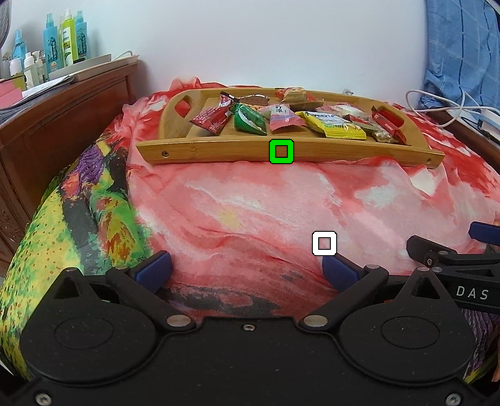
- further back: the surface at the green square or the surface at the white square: The surface at the green square.
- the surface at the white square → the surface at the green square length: 108 millimeters.
